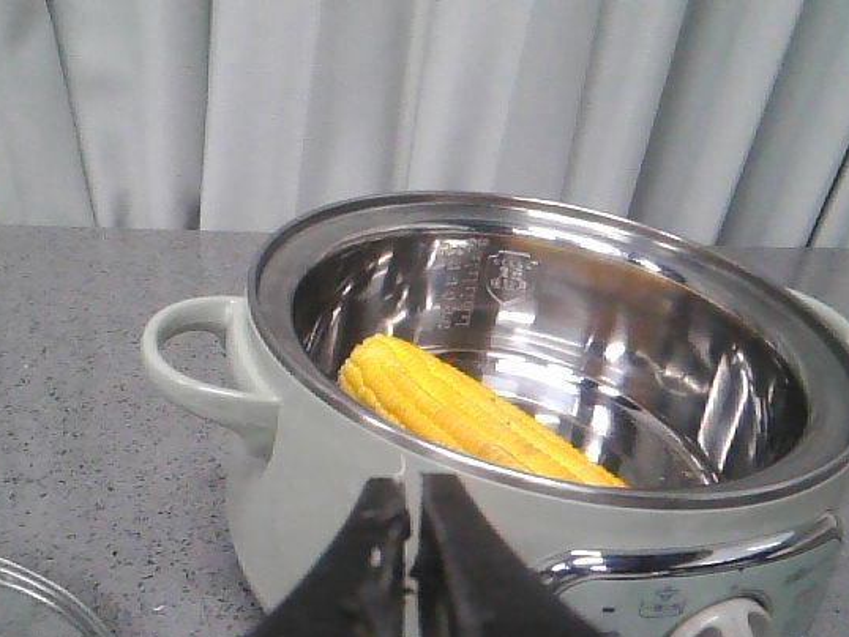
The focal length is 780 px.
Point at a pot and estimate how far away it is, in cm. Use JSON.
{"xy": [691, 377], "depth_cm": 37.6}
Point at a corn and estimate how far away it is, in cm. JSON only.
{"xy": [398, 379], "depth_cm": 33.8}
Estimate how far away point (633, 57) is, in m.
0.669
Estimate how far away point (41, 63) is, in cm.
56.1
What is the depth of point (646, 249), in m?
0.391
